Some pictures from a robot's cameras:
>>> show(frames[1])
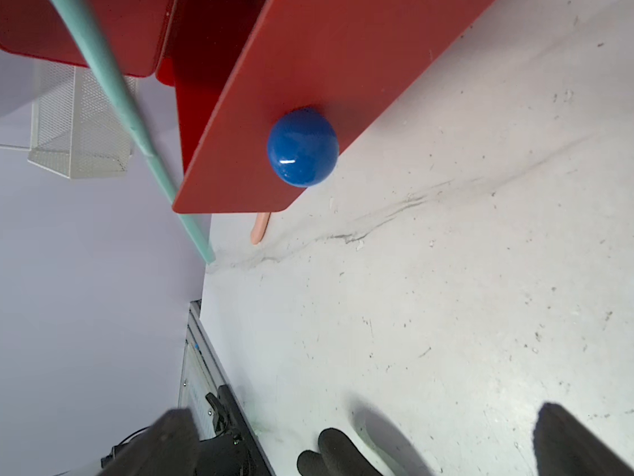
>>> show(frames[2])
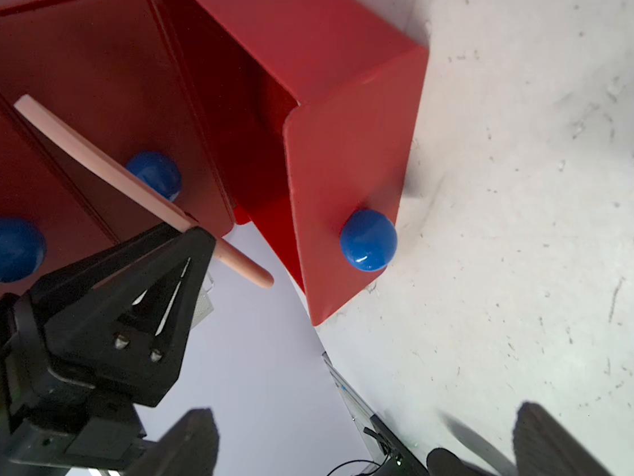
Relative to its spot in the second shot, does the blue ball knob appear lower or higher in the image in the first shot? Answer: higher
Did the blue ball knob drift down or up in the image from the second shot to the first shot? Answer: up
